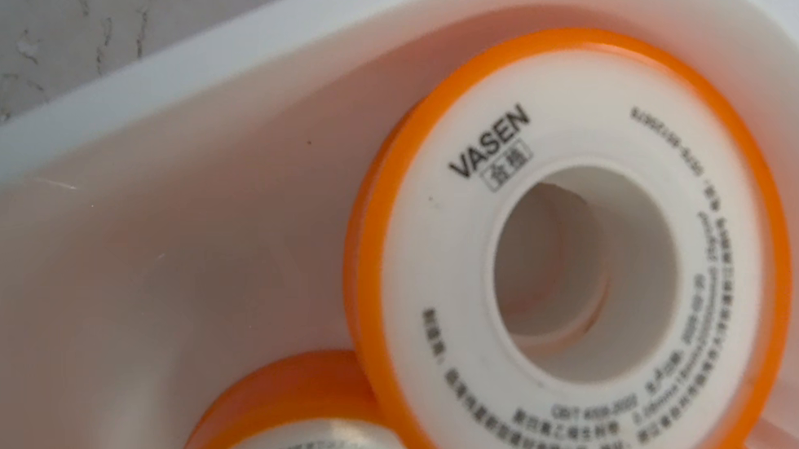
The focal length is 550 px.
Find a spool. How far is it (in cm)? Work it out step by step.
Pixel: (485, 253)
Opposite edges: (393, 427), (752, 139)
Apparent size = √((752 − 393)² + (427 − 139)²) = 460 px
True size ≈ 6.9 cm
Distance from the camera = focal length × true size ÷ apparent size = 550 × 6.9 ÷ 460 = 8.2 cm
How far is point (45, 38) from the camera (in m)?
0.119
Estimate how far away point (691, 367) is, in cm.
8.9
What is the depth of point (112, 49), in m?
0.122
